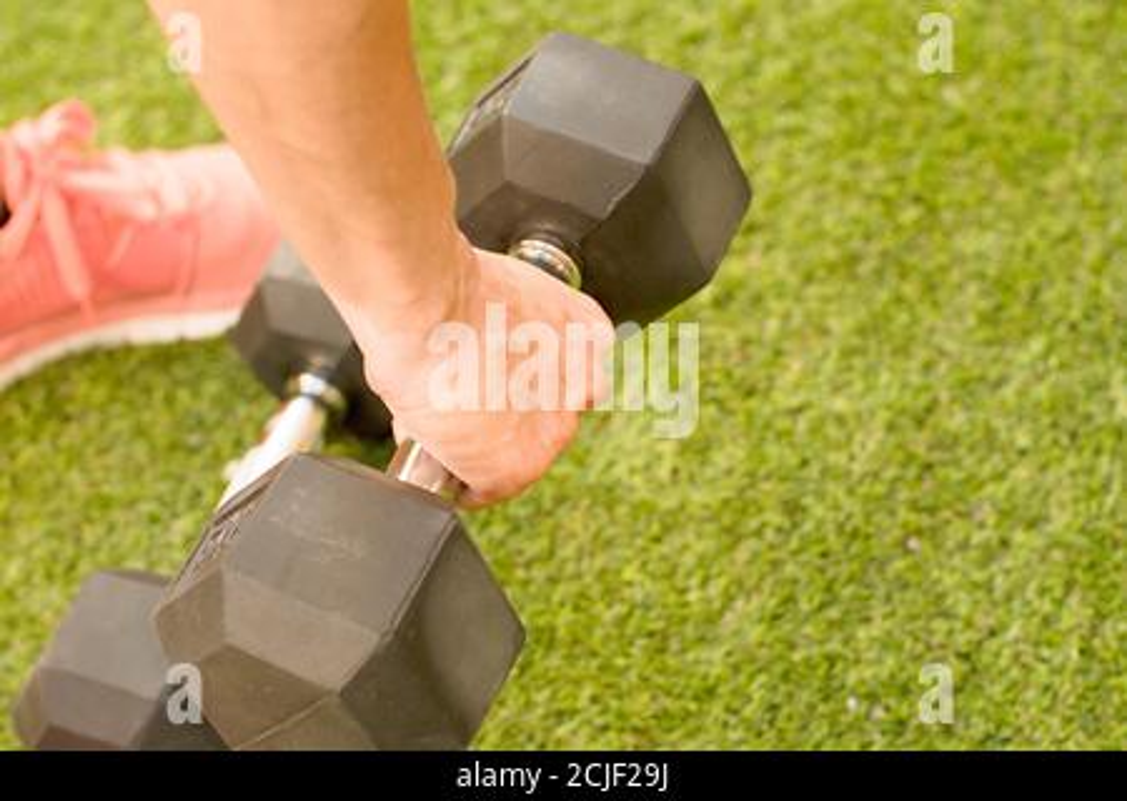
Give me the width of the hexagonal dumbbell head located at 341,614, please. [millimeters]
128 millimeters

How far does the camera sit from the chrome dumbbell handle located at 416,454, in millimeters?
912 millimeters

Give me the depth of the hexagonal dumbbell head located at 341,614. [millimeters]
854 millimeters

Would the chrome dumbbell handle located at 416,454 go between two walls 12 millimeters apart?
no

